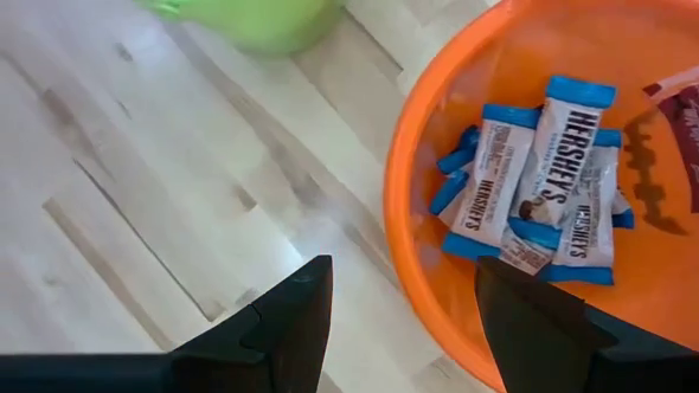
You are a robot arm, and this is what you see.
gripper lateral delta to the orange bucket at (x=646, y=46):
right 0.105 meters
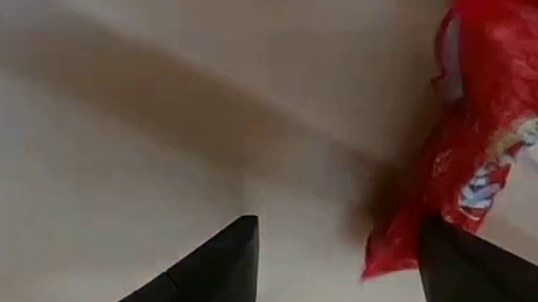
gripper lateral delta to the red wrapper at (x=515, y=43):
right 0.031 meters
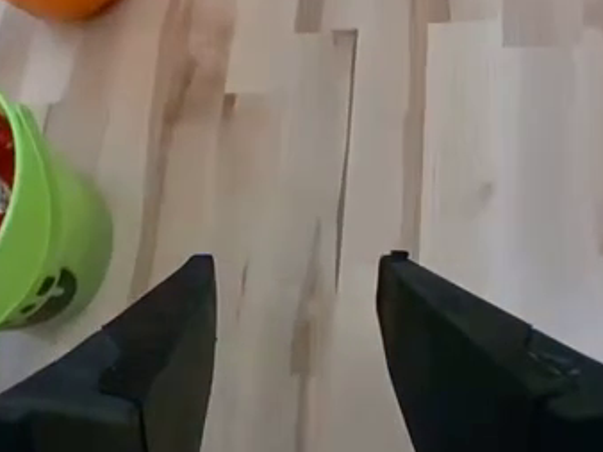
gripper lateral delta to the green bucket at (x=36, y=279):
left 0.118 meters
